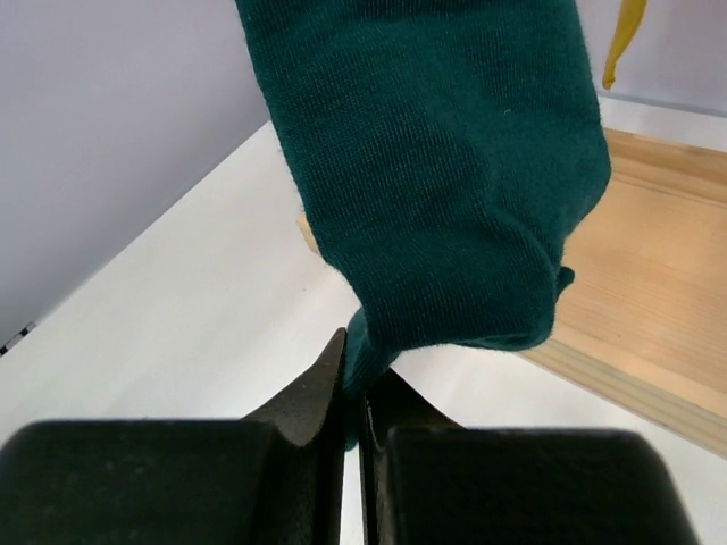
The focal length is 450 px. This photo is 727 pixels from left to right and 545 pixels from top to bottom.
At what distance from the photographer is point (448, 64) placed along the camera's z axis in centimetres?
8.0

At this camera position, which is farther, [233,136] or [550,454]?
[233,136]

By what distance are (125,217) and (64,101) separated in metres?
0.17

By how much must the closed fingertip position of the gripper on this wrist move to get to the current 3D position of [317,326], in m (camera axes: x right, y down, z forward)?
(-0.041, 0.028, 0.282)

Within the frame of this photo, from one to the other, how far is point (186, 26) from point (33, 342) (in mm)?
449

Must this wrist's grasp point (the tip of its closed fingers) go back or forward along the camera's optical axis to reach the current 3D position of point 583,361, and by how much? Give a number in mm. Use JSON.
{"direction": "forward", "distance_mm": 165}

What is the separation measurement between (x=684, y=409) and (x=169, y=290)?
491 mm

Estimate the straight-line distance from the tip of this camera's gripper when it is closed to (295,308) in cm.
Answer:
30.9

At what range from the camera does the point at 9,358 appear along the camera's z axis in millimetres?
508

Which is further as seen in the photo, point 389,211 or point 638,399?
point 638,399

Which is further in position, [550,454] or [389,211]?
[389,211]

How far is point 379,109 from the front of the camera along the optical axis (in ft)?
0.24

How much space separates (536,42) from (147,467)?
0.10 meters

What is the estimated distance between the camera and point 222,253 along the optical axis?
52.7 cm

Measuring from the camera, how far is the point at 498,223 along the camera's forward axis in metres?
0.08

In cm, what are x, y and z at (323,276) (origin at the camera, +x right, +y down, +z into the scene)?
(-4.2, 0.0, 46.7)

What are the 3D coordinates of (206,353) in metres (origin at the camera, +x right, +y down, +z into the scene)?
(-0.157, 0.078, 0.444)

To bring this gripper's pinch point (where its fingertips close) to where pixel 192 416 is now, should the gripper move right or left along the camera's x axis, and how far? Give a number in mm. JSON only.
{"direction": "left", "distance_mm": 153}

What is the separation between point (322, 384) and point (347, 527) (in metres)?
0.04

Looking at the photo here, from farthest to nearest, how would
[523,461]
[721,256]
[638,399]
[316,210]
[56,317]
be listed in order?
[56,317] > [721,256] > [638,399] > [316,210] > [523,461]

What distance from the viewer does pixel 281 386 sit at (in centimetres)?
40.2

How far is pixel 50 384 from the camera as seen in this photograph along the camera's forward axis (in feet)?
1.54

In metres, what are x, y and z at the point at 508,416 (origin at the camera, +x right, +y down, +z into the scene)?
(0.111, 0.107, 0.340)

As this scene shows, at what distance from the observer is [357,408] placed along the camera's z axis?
0.09m

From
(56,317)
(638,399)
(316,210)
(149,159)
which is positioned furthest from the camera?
(149,159)

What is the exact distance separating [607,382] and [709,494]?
0.284 feet

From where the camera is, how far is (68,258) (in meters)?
0.60
